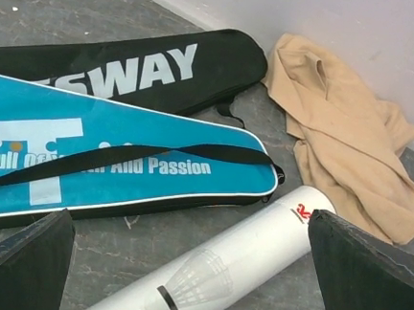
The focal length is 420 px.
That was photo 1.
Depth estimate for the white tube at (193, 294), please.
About 0.356 m.
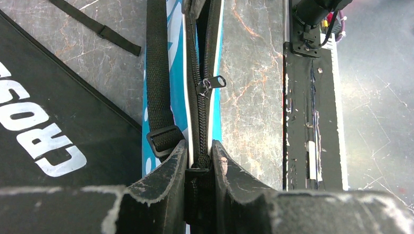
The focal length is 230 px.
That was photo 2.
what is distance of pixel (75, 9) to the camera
About 0.394 m.
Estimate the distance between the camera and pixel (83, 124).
About 0.332 m.
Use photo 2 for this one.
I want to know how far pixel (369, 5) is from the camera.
About 0.597 m.
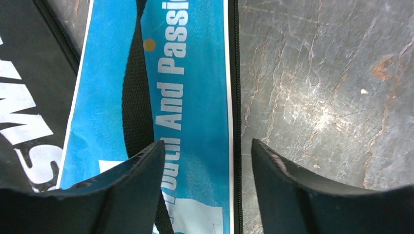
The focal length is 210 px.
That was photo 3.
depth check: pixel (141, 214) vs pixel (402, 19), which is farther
Pixel (402, 19).
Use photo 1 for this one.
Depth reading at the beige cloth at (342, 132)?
About 0.546 m.
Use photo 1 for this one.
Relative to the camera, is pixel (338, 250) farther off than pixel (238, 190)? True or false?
False.
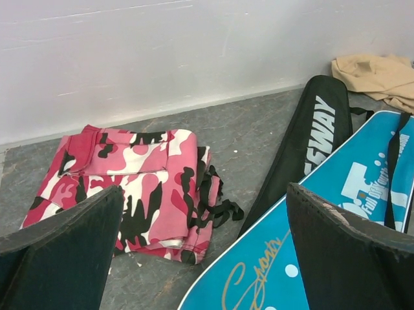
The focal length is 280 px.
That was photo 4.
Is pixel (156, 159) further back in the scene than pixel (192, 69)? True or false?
False.
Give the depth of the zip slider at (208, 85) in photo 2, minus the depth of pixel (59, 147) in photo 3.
-0.066 m.
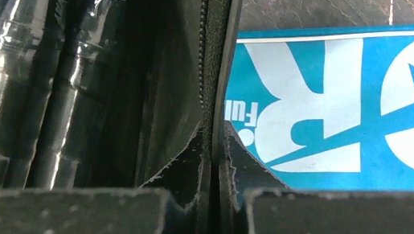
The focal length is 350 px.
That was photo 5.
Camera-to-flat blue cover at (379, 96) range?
About 0.250 m.
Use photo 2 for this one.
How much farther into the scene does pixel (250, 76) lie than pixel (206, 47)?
About 0.306 m.
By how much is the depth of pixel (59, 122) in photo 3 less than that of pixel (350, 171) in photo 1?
0.318 m.
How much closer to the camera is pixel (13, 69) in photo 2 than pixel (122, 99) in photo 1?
0.170 m.
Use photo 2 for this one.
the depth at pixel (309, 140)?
About 0.438 m.
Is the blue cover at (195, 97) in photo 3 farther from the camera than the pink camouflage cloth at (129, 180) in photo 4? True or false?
False.
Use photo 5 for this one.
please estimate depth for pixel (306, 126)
About 0.261 m.
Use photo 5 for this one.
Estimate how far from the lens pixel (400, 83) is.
About 0.246 m.
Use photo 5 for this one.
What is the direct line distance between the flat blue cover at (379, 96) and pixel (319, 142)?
About 0.056 m.
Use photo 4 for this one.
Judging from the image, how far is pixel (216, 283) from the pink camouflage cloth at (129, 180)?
About 0.231 m.
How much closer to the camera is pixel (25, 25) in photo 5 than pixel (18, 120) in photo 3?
0.080 m.
